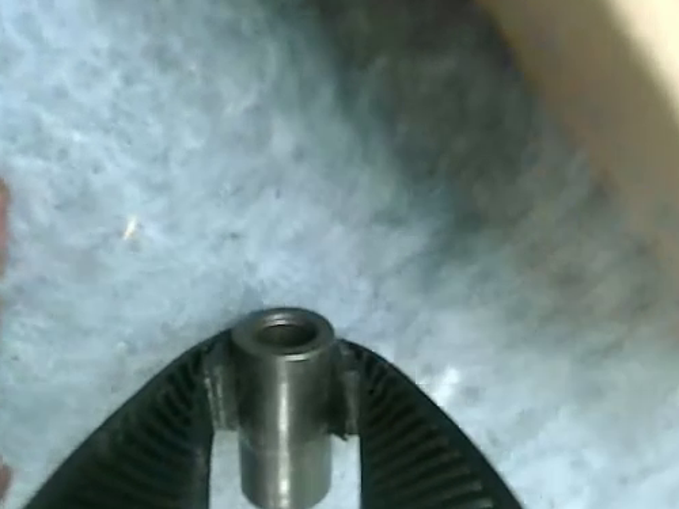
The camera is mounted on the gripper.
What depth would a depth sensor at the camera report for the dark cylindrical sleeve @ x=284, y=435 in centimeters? 10.5 cm
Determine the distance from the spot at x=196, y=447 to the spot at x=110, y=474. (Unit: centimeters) 1.3 cm
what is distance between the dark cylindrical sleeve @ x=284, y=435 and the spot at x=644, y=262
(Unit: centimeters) 7.1 cm
